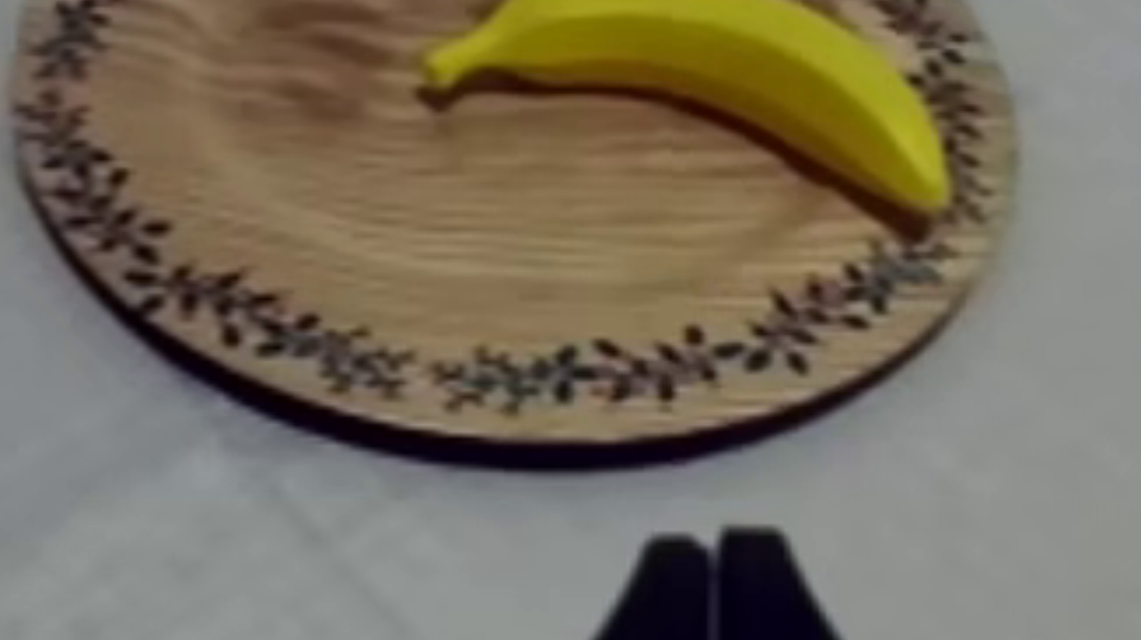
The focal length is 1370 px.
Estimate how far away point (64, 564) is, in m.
0.259
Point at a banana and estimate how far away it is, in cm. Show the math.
Pixel: (691, 36)
Edge pixels: (492, 16), (928, 121)
Apparent span = sqrt((928 - 492)^2 + (121 - 16)^2) = 448 px
Real span: about 12.6 cm
Distance = focal length * real span / apparent span = 1370 * 12.6 / 448 = 38.5 cm
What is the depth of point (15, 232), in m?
0.312
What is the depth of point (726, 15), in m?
0.381
